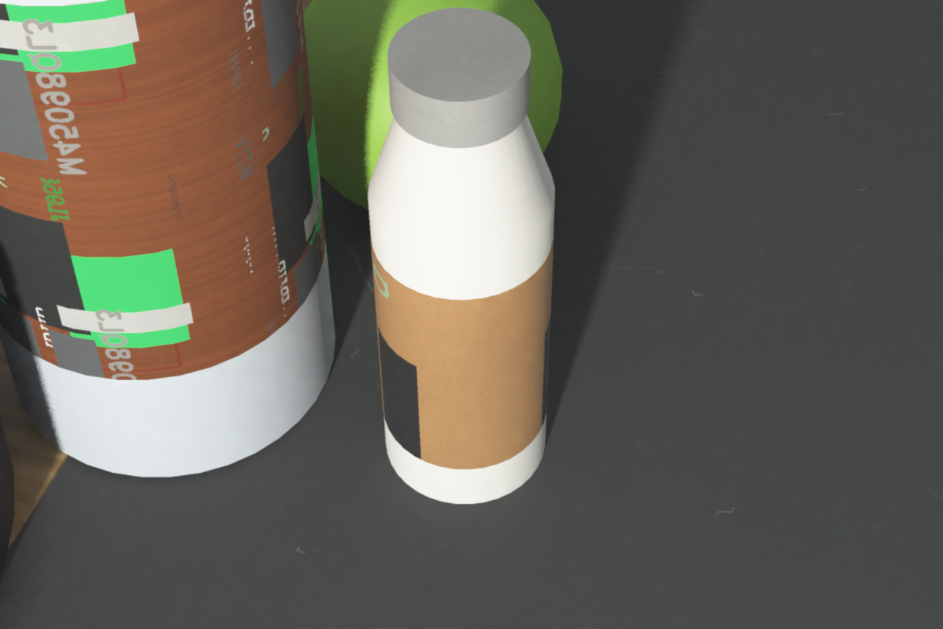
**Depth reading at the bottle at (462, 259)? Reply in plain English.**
I'd say 38.8 centimetres.

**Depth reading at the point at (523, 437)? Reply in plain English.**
I'd say 44.5 centimetres.

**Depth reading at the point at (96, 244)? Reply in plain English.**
I'd say 39.6 centimetres.

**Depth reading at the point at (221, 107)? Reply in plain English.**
I'd say 38.0 centimetres.

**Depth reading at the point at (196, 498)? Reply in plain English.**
I'd say 45.9 centimetres.

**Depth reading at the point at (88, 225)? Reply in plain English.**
I'd say 39.1 centimetres.

